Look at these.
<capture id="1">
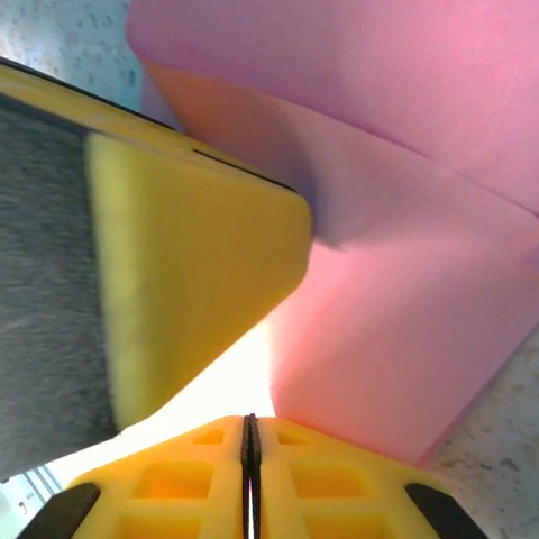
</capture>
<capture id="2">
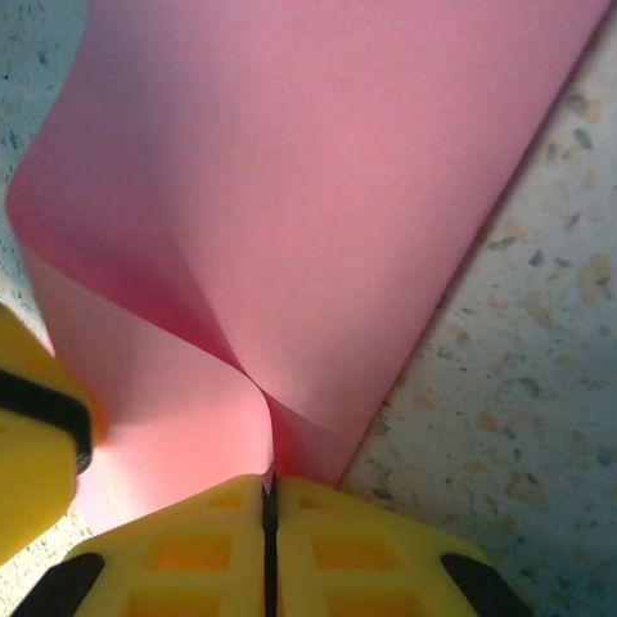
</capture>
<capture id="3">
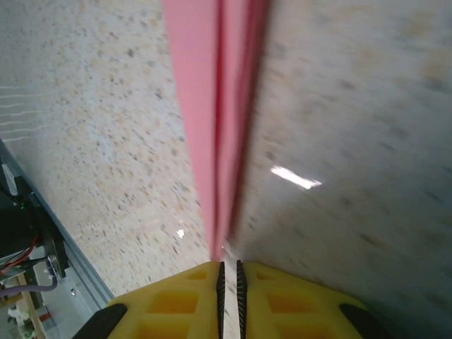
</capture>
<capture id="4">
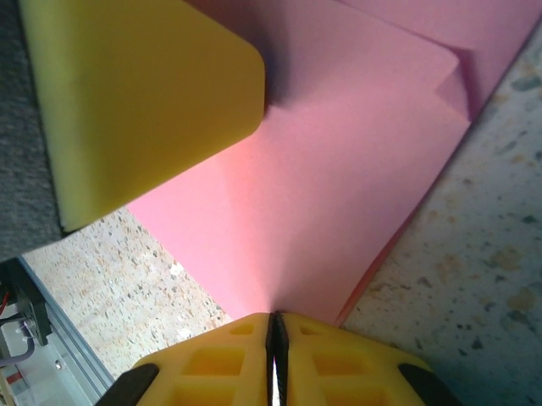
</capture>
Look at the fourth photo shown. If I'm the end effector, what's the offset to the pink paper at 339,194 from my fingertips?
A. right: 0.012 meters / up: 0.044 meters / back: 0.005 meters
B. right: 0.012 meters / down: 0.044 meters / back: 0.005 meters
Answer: A.
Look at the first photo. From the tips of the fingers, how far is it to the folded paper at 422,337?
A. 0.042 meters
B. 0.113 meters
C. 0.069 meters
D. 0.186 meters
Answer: A.
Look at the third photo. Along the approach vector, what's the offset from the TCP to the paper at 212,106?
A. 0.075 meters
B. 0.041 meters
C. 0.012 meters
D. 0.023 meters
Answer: C.
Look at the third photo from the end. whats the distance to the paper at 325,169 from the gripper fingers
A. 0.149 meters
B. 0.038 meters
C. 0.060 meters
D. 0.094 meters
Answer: C.
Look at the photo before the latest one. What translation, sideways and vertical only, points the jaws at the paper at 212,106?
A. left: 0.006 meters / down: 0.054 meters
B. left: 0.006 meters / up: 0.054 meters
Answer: B.
